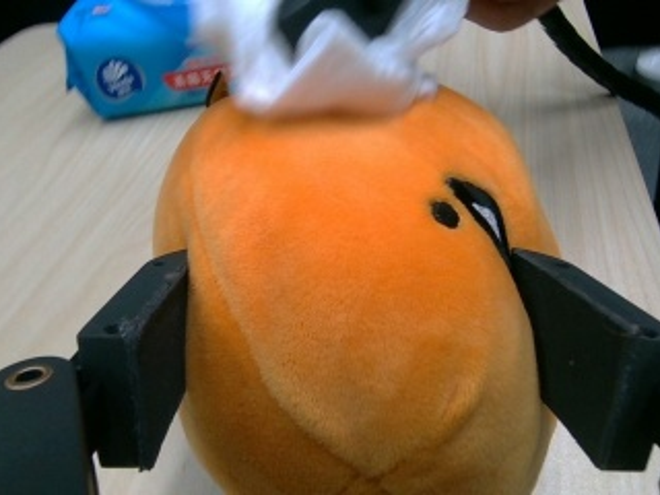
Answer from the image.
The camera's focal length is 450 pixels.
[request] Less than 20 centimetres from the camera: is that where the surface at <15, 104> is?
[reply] no
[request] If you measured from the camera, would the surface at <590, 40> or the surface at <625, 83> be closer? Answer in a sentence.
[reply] Depth-wise, of the surface at <590, 40> and the surface at <625, 83>, the nearer is the surface at <625, 83>.
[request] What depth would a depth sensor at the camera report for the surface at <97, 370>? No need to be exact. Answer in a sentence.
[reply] The surface at <97, 370> appears at a camera distance of 6 centimetres.
